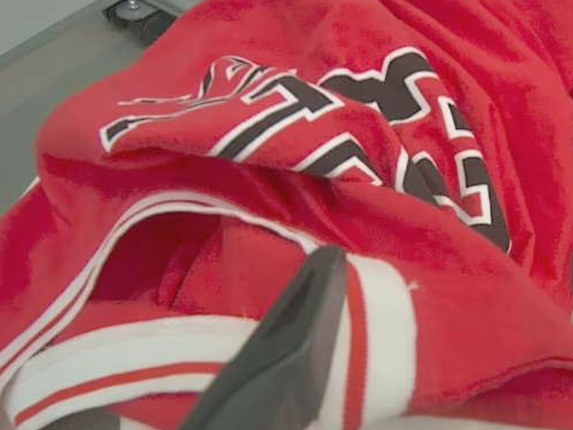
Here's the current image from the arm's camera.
What distance is the garment at [349, 158] from the camera at?
A) 0.089 m
B) 0.156 m
Answer:
B
How far is the garment at [349, 158] away from pixel [361, 331]?
A) 0.131 m
B) 0.061 m
C) 0.282 m
D) 0.028 m
Answer:
B
How far is pixel [36, 98] from me, looking through this camera?
A) 3.054 m
B) 0.809 m
C) 1.572 m
D) 0.417 m
Answer:
B
Estimate how far from the lens pixel [367, 168] is.
A) 0.156 m
B) 0.108 m
Answer:
A
